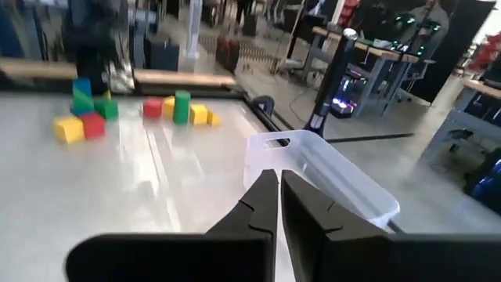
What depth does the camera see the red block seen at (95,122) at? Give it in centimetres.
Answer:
~43.9 centimeters
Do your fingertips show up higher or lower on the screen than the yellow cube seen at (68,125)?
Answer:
lower
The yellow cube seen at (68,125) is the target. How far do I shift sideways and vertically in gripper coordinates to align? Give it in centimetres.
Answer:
left by 30.5 centimeters and down by 6.5 centimeters
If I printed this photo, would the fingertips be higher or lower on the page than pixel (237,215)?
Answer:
higher
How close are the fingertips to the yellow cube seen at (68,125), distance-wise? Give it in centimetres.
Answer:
~42.9 centimeters
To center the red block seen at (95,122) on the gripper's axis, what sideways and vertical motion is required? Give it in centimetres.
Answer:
left by 28.0 centimeters and down by 6.9 centimeters
